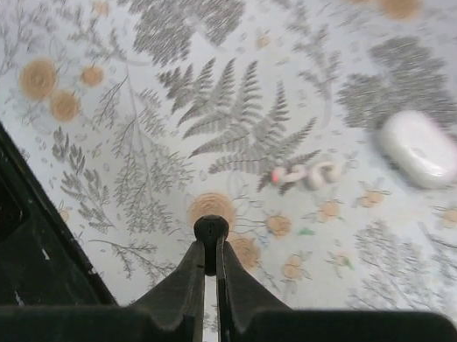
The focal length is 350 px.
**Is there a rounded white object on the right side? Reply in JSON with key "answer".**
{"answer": "yes"}

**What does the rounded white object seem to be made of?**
Smooth plastic

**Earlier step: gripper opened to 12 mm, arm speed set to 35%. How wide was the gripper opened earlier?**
The gripper was opened to 12 mm.

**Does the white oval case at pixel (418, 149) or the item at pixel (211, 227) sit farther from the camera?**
white oval case

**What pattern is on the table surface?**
It has grey fern leaves, fine plant sprigs and tan round shapes on a pale background.

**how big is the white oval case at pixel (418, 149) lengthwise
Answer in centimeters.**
6.6

